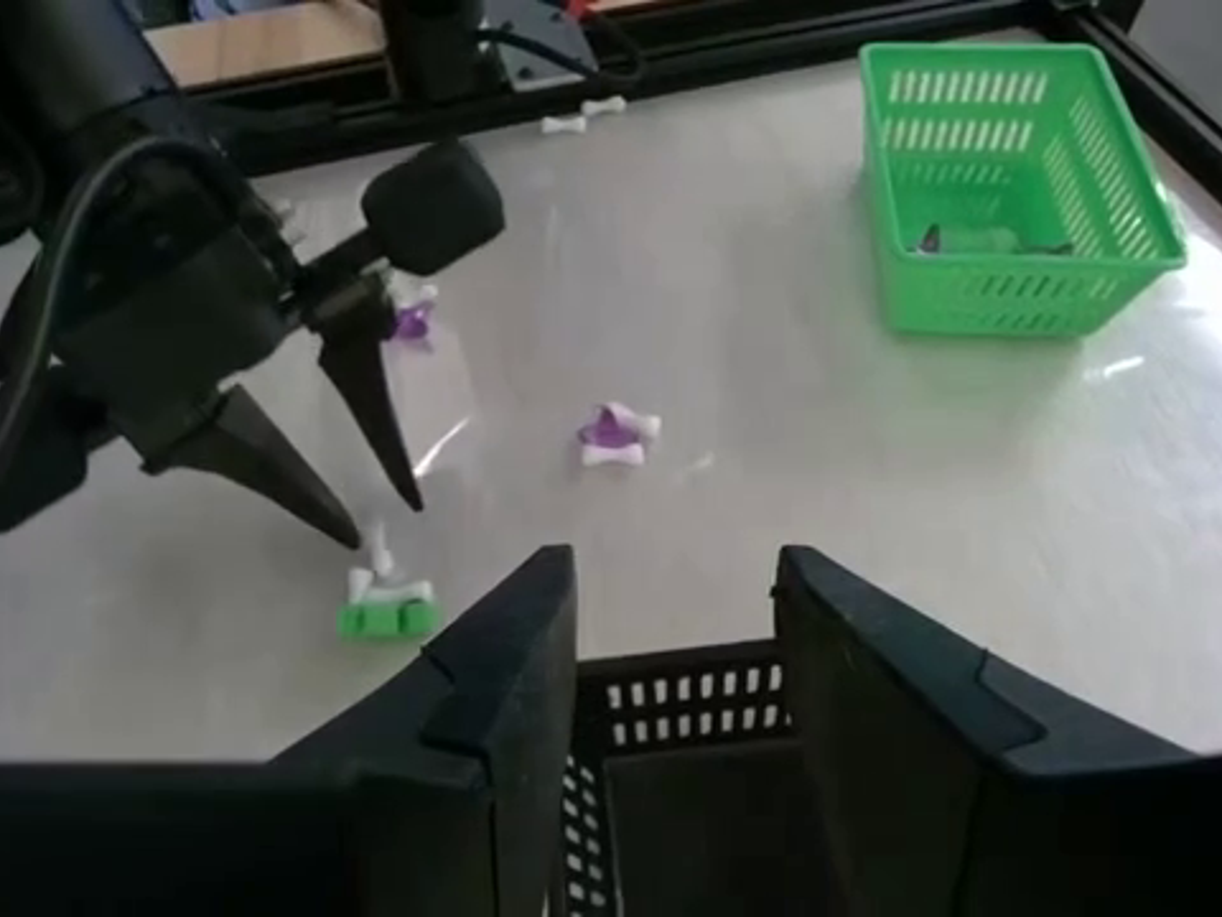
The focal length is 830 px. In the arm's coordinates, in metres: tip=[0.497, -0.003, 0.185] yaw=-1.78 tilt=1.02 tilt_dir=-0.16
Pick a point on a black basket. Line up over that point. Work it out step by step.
Black basket: at (691, 816)
Spot straight below the gripper: (698, 873)
Gap right in the picture ≈ -0.001 m
Gap up in the picture ≈ 0.016 m
Picture right, in the arm's axes = (cos(yaw), sin(yaw)) = (cos(-1.78), sin(-1.78)) = (-0.208, -0.978)
Picture up, in the arm's axes = (-sin(yaw), cos(yaw)) = (0.978, -0.208)
Move = gap right × picture right + gap up × picture up = -0.001 × (-0.208, -0.978) + 0.016 × (0.978, -0.208) = (0.016, -0.002) m
New position = tip + move = (0.497, -0.003) + (0.016, -0.002) = (0.513, -0.005) m
Length of the move = √(0.016² + (-0.002)²) = 0.016 m
Lined up before moving (within 0.02 m)? 0.016 < 0.02, so yes
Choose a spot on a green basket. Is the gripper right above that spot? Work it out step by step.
Green basket: at (1009, 164)
Spot straight below the gripper: (698, 873)
Gap right in the picture ≈ 0.177 m
Gap up in the picture ≈ 0.326 m
Picture right, in the arm's axes = (cos(yaw), sin(yaw)) = (cos(-1.78), sin(-1.78)) = (-0.208, -0.978)
Picture up, in the arm's axes = (-sin(yaw), cos(yaw)) = (0.978, -0.208)
Move = gap right × picture right + gap up × picture up = 0.177 × (-0.208, -0.978) + 0.326 × (0.978, -0.208) = (0.282, -0.241) m
New position = tip + move = (0.497, -0.003) + (0.282, -0.241) = (0.779, -0.244) m
Length of the move = √(0.282² + (-0.241)²) = 0.371 m
Lined up (within 0.02 m)? 0.371 ≥ 0.02, so no
